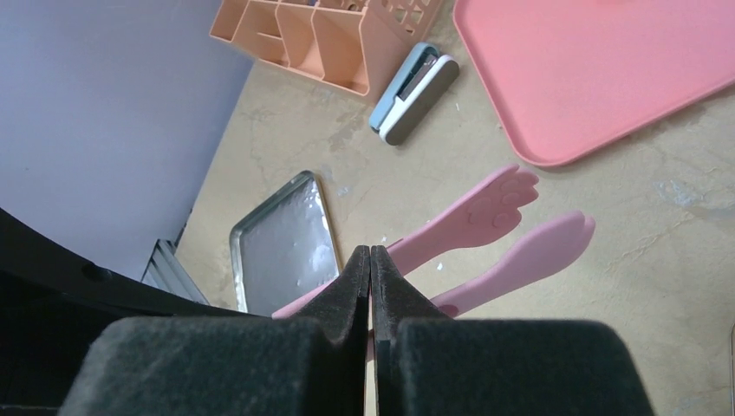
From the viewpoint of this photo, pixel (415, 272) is 36 cm away.
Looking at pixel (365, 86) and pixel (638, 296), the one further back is pixel (365, 86).
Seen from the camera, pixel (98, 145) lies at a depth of 58 cm.
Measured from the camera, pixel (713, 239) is 23 cm away.
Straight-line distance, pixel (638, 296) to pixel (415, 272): 18 cm.
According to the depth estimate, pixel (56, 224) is 58 cm from the camera.
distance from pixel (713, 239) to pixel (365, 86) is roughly 36 cm
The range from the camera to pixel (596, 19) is 30 cm.
